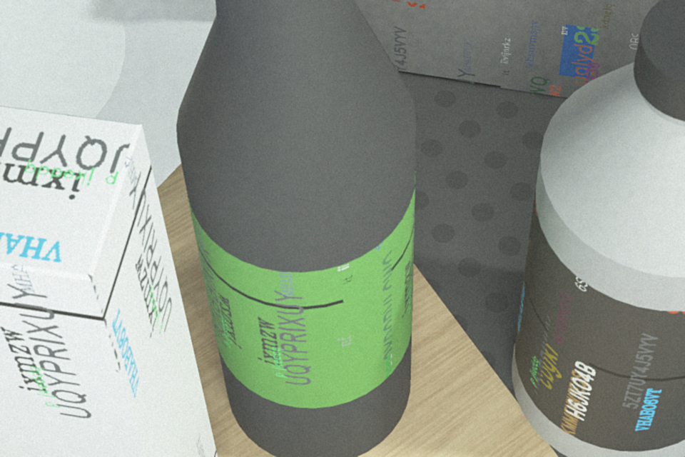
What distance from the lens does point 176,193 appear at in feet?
1.755

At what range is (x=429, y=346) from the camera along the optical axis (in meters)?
0.498

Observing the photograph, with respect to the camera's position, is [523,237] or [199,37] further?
[199,37]

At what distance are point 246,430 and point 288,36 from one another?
185 mm

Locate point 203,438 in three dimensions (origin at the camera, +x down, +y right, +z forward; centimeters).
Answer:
(6.0, -4.0, 43.3)

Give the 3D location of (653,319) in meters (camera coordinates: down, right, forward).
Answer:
(0.024, 0.081, 0.393)

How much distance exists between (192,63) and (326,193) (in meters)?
0.207

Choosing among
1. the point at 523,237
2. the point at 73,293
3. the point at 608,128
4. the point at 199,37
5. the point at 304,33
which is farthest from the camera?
the point at 199,37

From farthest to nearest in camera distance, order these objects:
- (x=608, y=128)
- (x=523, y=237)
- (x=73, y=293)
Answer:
1. (x=523, y=237)
2. (x=608, y=128)
3. (x=73, y=293)

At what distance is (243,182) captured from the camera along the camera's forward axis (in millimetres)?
357

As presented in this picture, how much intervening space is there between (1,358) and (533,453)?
0.654 ft

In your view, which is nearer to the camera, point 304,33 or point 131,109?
point 304,33

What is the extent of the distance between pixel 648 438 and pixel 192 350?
0.144 metres

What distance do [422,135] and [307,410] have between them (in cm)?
13.9

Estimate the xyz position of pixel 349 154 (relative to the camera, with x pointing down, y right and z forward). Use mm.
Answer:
(-17, 2, 354)

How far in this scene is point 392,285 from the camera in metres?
0.407

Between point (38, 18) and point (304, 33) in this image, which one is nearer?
point (304, 33)

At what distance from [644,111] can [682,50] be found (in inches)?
0.79

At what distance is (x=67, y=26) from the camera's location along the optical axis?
1.882 ft

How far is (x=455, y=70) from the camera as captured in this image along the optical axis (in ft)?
1.814

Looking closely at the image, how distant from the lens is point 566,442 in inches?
18.41

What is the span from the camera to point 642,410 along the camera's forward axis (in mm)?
435

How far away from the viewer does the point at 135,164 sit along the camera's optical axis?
0.319 meters
